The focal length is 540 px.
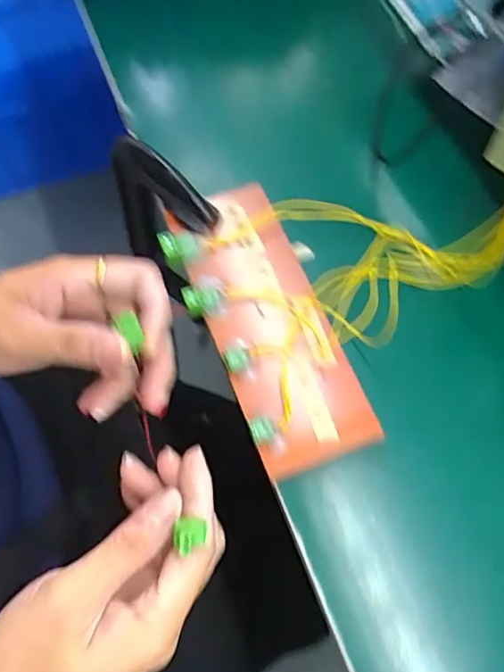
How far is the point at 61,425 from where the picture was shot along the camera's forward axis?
458mm

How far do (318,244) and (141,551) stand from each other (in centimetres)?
23.1

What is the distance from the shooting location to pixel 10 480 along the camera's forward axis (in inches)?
14.74

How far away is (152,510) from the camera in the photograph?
267mm

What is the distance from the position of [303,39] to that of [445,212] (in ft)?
0.800

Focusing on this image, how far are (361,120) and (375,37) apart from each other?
0.272ft

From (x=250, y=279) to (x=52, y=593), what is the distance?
212 millimetres

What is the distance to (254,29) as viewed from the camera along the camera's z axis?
1.775ft

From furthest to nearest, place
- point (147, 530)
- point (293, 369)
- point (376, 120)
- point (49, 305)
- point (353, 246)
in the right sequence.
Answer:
1. point (376, 120)
2. point (353, 246)
3. point (293, 369)
4. point (49, 305)
5. point (147, 530)

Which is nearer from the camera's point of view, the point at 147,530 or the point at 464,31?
the point at 147,530

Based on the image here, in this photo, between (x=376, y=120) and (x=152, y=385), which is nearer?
(x=152, y=385)

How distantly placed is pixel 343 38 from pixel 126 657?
1.895 feet

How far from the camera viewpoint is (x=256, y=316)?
0.354 meters

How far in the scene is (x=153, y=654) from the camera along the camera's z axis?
24.2 centimetres

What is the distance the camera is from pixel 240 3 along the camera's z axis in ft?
1.729

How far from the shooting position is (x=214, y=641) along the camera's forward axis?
471 millimetres

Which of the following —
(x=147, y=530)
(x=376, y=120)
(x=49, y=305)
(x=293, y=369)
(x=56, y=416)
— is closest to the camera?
(x=147, y=530)

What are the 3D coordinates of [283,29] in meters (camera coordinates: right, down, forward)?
(0.032, -0.312, 0.549)

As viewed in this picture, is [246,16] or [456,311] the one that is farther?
[246,16]

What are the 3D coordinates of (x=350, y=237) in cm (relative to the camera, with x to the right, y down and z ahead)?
(6.9, -6.9, 37.8)

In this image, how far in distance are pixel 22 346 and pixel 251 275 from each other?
5.94 inches

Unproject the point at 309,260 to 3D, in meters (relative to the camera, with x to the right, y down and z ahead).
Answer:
(0.041, -0.054, 0.385)

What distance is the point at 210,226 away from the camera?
0.375 metres
